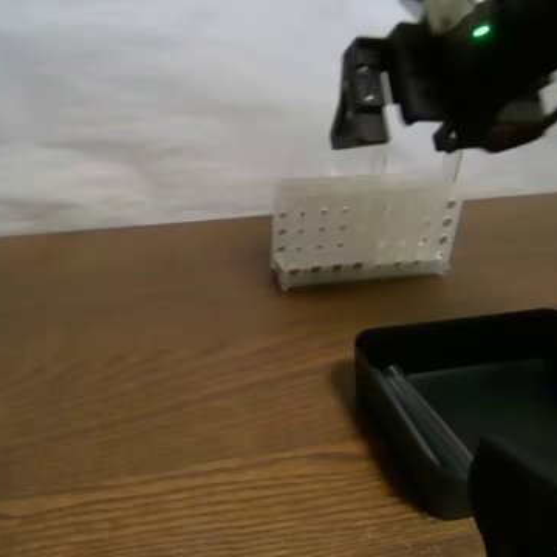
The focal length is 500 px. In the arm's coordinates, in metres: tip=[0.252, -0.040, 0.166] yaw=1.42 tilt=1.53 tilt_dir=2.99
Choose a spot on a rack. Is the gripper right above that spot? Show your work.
Rack: pixel (364, 232)
Spot straight below the gripper: below the image
Error right in the image ≈ 0.126 m
Error up in the image ≈ 0.378 m
Image right, in the arm's axes = (cos(yaw), sin(yaw)) = (cos(1.42), sin(1.42)) = (0.150, 0.989)
Image up, in the arm's axes = (-sin(yaw), cos(yaw)) = (-0.989, 0.150)
Move = error right · image right + error up · image up = 0.126 · (0.150, 0.989) + 0.378 · (-0.989, 0.150) = (-0.355, 0.181) m
Goal = tip + move = (0.252, -0.040) + (-0.355, 0.181) = (-0.103, 0.141) m
Distance to move = √((-0.355)² + 0.181²) = 0.398 m
Lined up (within 0.02 m)? 0.398 ≥ 0.02, so no
